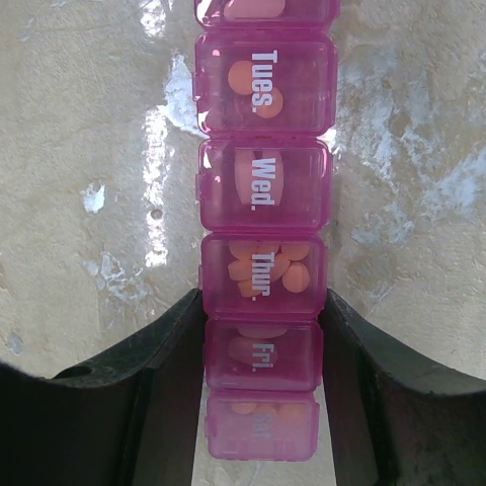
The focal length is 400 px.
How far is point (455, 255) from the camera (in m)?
0.147
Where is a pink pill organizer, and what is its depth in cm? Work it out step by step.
Location: (260, 425)
Edges: (205, 424), (318, 427)
Apparent size = sqrt((318 - 205)**2 + (427 - 424)**2) = 113 px
Real size ~ 4.0 cm
Distance = focal length * real size / apparent size = 400 * 4.0 / 113 = 14.2 cm
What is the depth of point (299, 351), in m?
0.132
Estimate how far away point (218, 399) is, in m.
0.137
